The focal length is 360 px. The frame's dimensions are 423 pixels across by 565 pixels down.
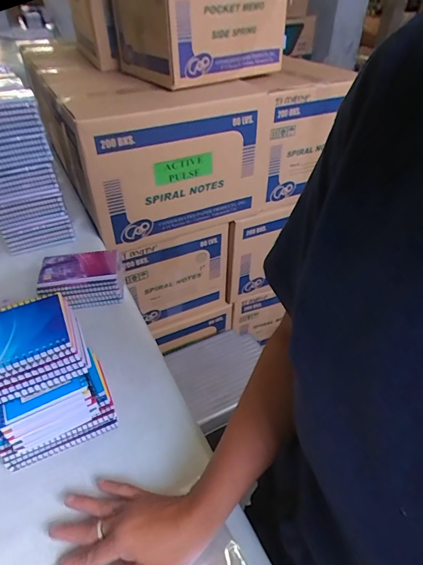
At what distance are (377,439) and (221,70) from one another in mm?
804

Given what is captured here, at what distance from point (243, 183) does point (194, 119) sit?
0.648 feet

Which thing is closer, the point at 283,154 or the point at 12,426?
the point at 12,426

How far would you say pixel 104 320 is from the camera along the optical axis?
2.059 feet

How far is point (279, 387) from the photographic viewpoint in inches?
13.90

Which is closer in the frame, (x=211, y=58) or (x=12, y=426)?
(x=12, y=426)

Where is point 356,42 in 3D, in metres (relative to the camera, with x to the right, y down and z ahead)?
(0.913, -1.511, 2.294)

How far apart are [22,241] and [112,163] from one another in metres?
0.25

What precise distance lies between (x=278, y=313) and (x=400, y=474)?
43.70 inches

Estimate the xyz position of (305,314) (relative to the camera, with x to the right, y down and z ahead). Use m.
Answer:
(0.067, 0.023, 0.261)

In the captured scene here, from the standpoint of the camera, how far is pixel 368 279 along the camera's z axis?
0.21 m

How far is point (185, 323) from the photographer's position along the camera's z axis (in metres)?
1.10

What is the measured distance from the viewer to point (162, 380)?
0.54 meters

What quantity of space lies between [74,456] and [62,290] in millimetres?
268

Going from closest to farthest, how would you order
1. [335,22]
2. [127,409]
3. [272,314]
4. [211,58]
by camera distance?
[127,409], [211,58], [272,314], [335,22]

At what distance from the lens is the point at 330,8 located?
212.0 cm

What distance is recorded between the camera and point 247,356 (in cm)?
108.3

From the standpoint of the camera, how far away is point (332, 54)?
228.2 cm

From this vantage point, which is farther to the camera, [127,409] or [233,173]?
[233,173]

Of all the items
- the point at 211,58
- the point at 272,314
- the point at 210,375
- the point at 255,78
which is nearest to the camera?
the point at 211,58

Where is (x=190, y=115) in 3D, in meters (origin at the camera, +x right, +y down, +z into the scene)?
(-0.043, -0.337, 0.735)

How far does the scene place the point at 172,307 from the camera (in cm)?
104.5

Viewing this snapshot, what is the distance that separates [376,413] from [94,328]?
49.8cm
